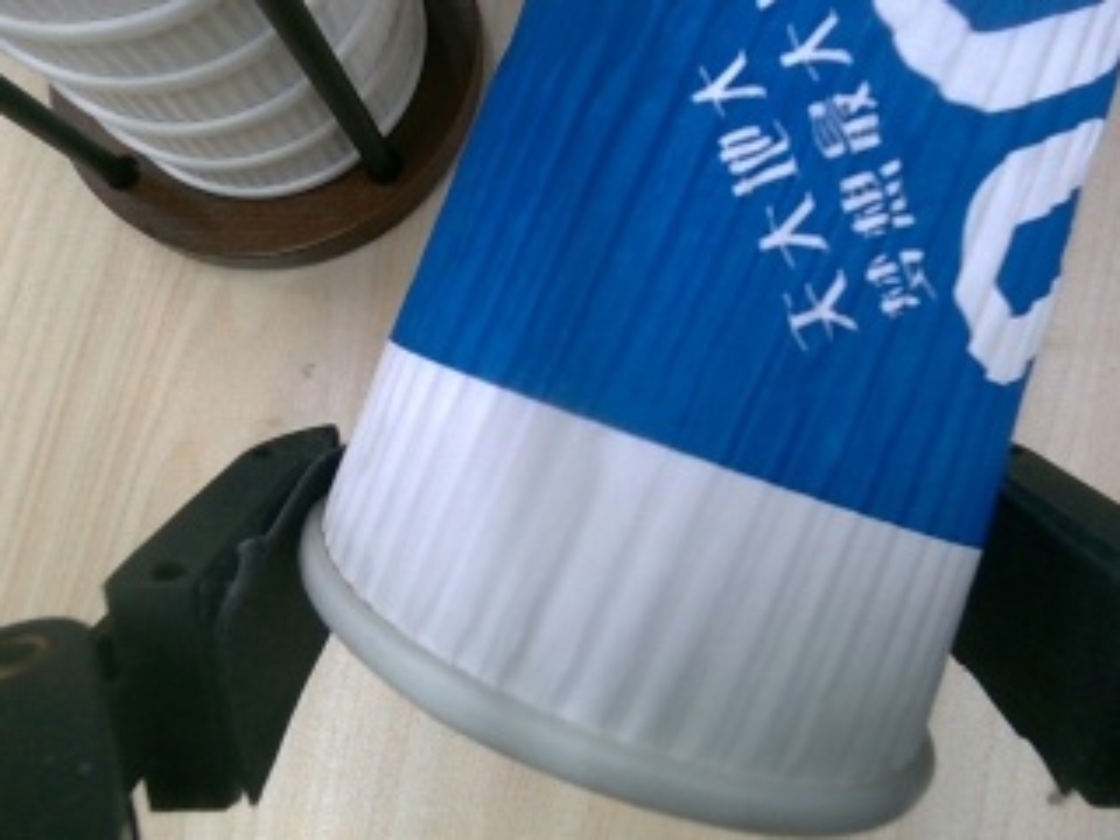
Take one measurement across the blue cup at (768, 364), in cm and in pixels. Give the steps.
True size ~ 4.8 cm
Endpoints: (420, 262), (1008, 435)
Size in the image = sqrt((1008 - 420)**2 + (435 - 262)**2) = 613 px
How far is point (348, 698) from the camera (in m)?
0.175
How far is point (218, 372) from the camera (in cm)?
18.6
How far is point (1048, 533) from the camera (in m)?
0.064
